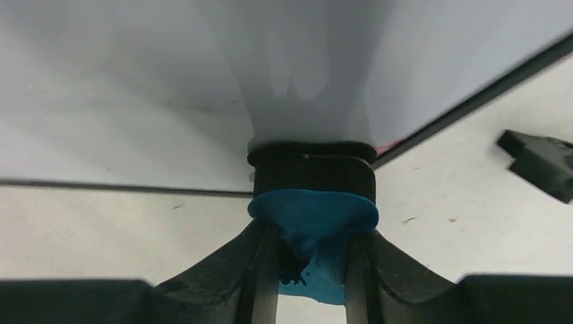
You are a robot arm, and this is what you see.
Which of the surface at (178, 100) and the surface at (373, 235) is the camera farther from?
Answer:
surface at (178, 100)
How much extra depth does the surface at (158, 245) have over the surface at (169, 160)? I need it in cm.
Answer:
2.9
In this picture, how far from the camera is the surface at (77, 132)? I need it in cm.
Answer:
13.3
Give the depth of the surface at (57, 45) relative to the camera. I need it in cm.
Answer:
11.4
